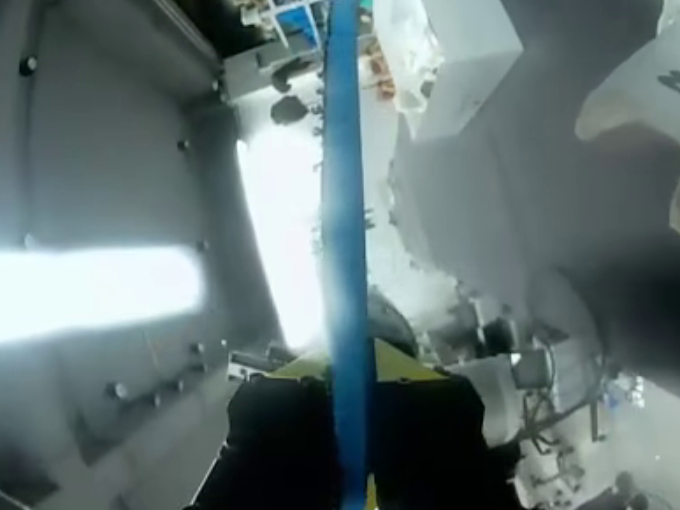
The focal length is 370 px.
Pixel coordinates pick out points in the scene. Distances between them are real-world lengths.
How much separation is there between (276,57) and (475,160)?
493.6cm

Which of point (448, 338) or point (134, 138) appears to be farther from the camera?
point (448, 338)

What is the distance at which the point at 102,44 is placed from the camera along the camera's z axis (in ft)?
8.509

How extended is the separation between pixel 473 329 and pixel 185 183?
3.654m

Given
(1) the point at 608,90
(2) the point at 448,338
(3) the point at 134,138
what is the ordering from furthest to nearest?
(2) the point at 448,338, (3) the point at 134,138, (1) the point at 608,90

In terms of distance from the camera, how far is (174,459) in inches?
97.71

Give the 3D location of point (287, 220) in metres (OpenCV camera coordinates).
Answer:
(-0.698, -0.445, 4.859)

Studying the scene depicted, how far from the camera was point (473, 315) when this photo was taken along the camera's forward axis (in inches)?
128.14

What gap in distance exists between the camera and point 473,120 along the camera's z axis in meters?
0.583

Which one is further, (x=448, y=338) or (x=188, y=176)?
(x=188, y=176)

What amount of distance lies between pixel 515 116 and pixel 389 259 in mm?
4140

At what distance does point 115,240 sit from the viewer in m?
2.755

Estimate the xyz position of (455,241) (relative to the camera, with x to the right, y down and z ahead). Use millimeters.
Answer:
(352, -36, 1096)

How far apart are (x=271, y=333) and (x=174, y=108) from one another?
3.146 meters

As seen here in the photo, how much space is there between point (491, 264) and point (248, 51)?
522.3 centimetres

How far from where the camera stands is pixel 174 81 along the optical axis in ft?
13.017

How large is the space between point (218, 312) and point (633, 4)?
184.72 inches

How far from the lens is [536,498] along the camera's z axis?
2.581 metres

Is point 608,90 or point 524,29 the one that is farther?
point 524,29

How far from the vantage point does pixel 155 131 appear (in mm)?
3633

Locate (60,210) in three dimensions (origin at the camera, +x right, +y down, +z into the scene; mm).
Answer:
(-2041, -244, 2131)

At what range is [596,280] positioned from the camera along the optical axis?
0.338 m

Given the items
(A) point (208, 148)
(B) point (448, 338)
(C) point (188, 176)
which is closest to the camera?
(B) point (448, 338)
